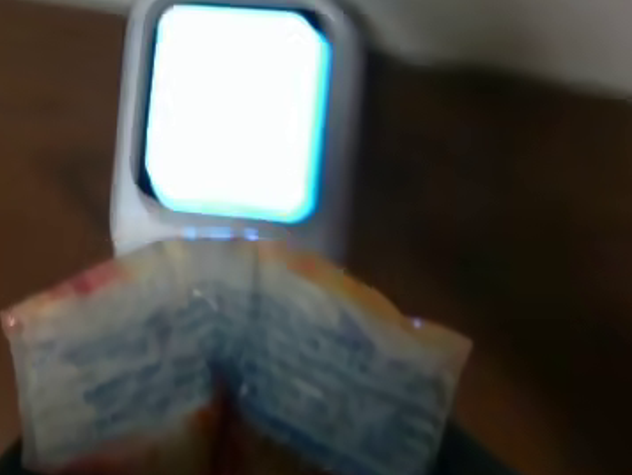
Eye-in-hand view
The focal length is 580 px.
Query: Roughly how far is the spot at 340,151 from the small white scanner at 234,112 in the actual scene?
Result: 4.3 centimetres
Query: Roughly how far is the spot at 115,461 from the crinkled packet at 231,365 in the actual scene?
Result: 1.8 centimetres
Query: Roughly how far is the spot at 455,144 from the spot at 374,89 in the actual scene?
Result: 5.2 centimetres
